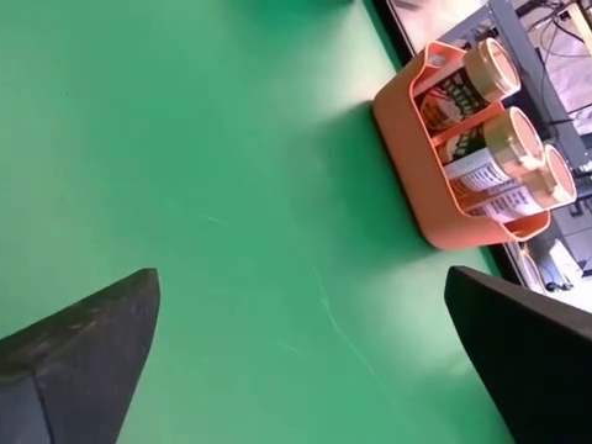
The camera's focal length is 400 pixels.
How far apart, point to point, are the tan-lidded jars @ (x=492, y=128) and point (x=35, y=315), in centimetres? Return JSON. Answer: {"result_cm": 36.9}
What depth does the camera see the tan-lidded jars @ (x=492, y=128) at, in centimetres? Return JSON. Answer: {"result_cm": 36.3}
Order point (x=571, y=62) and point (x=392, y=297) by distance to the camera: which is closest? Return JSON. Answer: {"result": "point (x=392, y=297)"}
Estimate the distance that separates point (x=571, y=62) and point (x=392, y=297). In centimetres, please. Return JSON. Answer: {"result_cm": 359.4}
